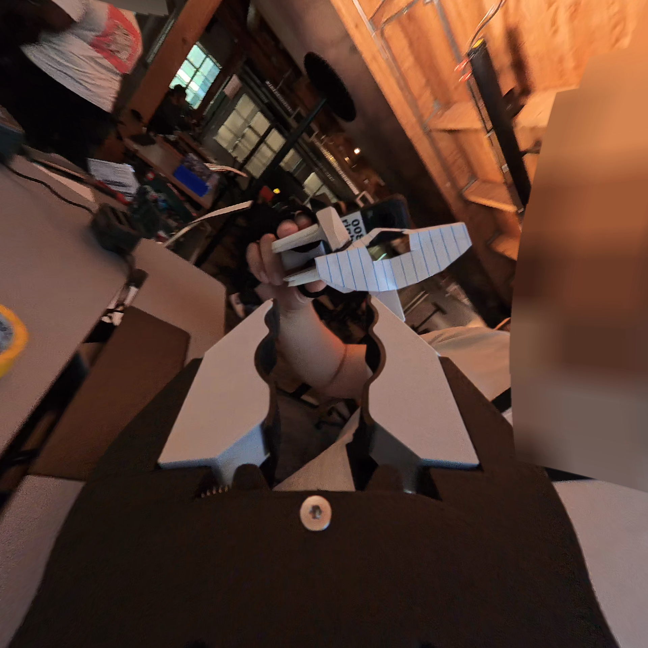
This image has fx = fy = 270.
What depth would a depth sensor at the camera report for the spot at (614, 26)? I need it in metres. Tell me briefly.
Close to 1.74 m.
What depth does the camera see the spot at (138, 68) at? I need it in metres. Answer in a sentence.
It's 4.74 m away.
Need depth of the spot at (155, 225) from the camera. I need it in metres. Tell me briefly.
Roughly 0.49 m from the viewpoint.
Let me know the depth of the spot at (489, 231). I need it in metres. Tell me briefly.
4.80 m.
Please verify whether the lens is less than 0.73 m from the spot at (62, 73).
No
